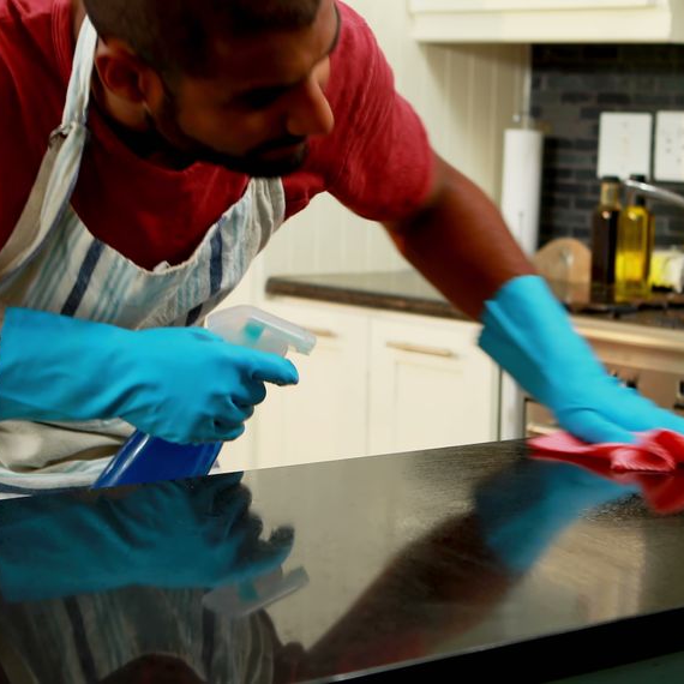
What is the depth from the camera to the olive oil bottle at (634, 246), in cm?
334.2
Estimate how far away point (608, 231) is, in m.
3.354
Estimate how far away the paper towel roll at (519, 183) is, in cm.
369.1
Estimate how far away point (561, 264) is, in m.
3.463
